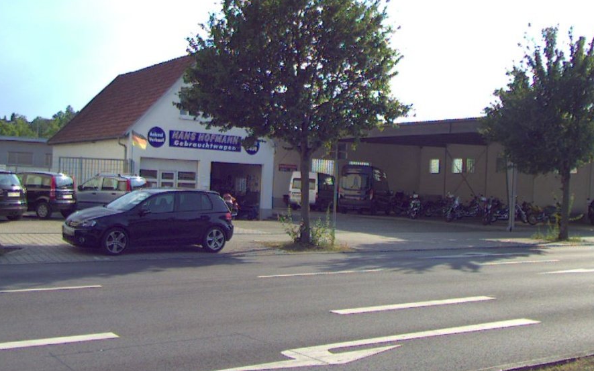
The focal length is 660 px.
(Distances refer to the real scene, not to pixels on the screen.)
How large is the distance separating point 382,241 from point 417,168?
3451 cm

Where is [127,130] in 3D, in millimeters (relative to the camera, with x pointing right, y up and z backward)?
(-7629, 2381, -29085)

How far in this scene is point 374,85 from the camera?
18843mm

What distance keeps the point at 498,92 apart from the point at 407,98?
549 cm

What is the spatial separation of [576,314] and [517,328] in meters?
1.59

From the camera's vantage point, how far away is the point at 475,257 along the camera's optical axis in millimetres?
15813

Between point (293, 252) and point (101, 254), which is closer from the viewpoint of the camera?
point (101, 254)

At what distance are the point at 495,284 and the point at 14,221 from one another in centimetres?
1330

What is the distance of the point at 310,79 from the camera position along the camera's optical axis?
58.5ft

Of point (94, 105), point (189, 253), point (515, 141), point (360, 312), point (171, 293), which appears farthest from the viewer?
point (94, 105)

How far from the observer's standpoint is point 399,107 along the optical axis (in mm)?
19977

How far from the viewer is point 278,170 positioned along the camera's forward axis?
46.7 meters

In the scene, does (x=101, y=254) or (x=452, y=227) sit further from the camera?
(x=452, y=227)

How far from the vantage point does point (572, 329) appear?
297 inches

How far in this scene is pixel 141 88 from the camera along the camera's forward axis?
32346 millimetres

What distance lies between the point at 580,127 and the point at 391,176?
2660 centimetres

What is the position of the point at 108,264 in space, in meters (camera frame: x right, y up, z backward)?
(-3.72, -1.49, -12.68)

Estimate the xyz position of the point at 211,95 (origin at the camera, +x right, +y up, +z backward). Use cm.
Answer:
(-221, 220, -1667)

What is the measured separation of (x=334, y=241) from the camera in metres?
18.7

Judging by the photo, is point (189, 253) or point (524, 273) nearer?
point (524, 273)

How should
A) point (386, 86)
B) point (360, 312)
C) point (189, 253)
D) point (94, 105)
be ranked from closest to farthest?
point (360, 312)
point (189, 253)
point (386, 86)
point (94, 105)

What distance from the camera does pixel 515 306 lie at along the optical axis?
9.15 metres

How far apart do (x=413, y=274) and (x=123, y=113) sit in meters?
21.4
